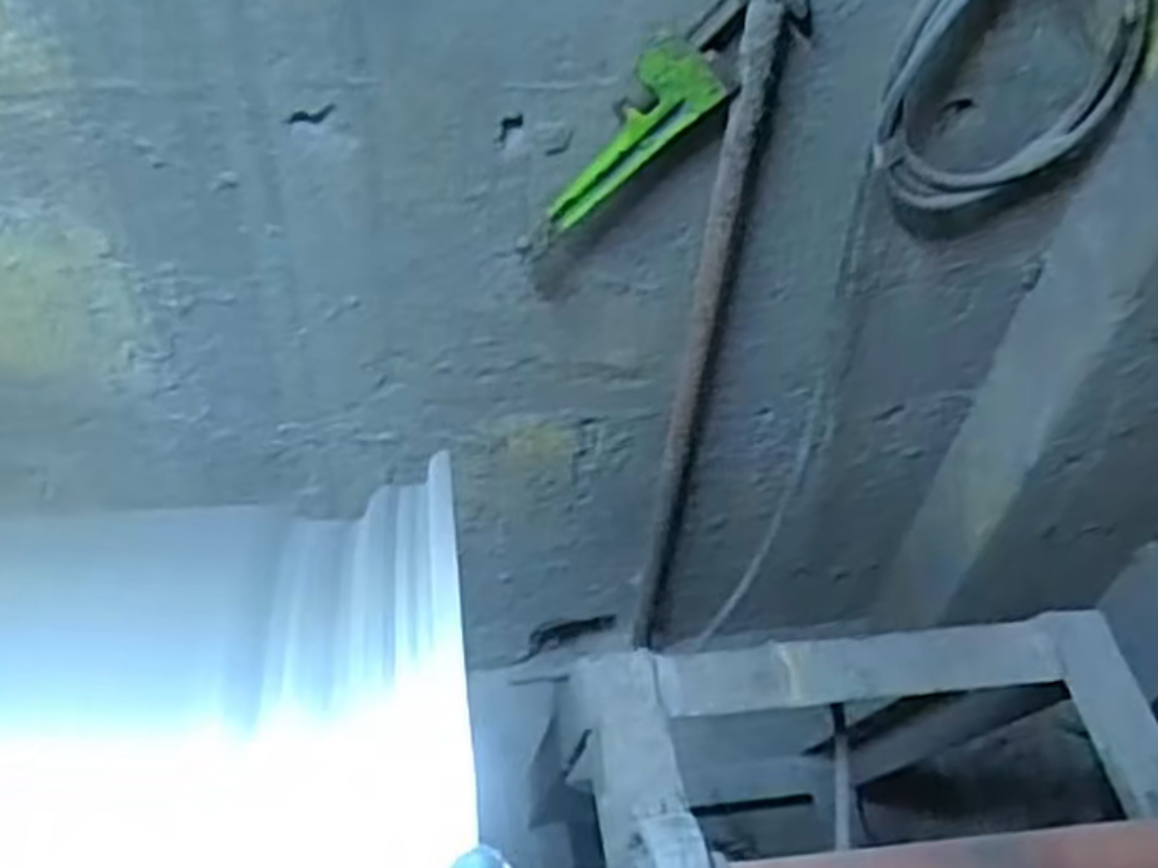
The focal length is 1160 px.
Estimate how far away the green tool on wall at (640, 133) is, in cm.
80.9
